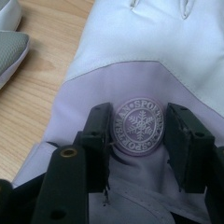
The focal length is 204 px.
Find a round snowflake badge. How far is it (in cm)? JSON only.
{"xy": [138, 126], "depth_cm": 9.1}
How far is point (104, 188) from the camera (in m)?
0.07
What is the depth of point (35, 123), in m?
0.14
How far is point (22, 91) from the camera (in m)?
0.14
